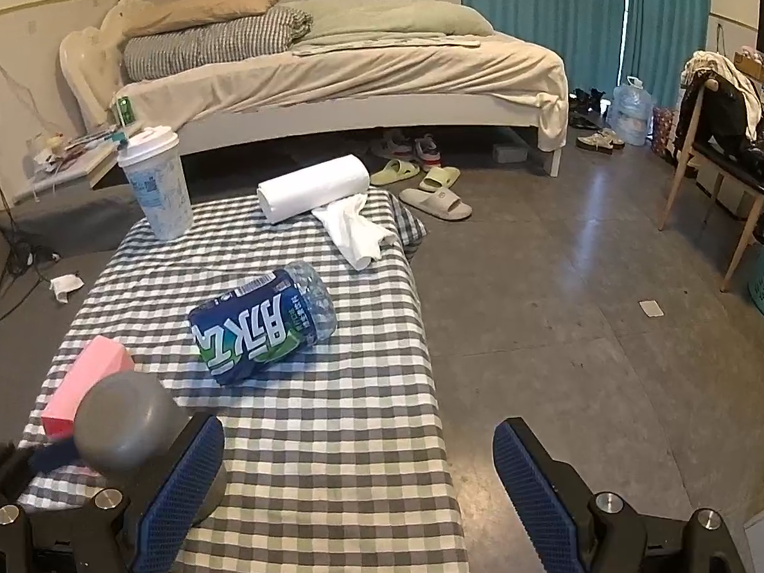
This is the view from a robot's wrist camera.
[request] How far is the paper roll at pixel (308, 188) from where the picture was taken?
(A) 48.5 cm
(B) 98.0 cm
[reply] (A) 48.5 cm
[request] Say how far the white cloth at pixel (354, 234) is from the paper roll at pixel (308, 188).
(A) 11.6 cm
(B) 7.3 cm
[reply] (A) 11.6 cm
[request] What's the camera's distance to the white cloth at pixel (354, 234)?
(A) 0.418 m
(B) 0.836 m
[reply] (A) 0.418 m
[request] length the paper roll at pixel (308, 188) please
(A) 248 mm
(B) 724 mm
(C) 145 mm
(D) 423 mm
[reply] (C) 145 mm
